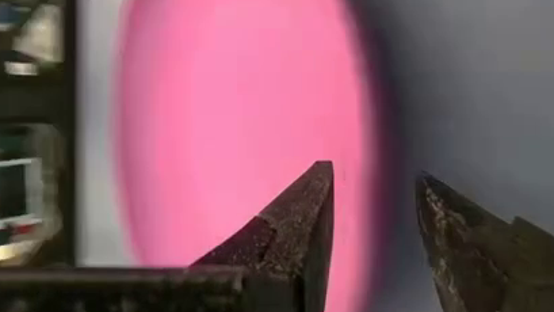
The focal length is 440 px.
fingertips → the large pink plate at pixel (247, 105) ... 3.7 inches
